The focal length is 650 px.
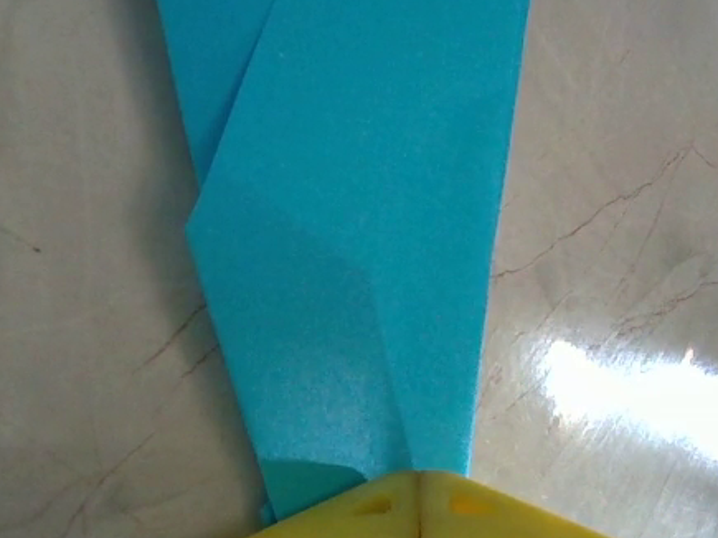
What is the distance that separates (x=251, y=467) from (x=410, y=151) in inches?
1.70

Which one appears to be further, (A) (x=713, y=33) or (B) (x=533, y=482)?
(A) (x=713, y=33)

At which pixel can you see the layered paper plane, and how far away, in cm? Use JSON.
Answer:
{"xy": [373, 195], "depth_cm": 7.9}

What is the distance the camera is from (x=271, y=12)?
0.224 ft

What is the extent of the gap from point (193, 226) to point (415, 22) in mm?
37

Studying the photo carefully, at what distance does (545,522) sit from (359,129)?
0.051 metres

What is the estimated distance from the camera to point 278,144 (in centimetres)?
7.1

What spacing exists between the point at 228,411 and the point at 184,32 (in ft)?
0.135

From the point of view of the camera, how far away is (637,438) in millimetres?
147

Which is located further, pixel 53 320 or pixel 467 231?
pixel 467 231

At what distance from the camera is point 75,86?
62 millimetres

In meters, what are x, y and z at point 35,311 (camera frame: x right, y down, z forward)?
(-0.029, 0.004, 0.062)

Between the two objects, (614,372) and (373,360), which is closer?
(373,360)

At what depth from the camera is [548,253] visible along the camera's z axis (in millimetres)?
114

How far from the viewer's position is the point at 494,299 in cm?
10.5

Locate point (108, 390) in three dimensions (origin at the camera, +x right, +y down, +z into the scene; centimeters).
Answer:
(-2.5, 1.2, 6.7)

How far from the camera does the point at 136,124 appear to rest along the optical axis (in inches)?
2.58

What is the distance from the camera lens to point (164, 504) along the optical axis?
7.2 cm
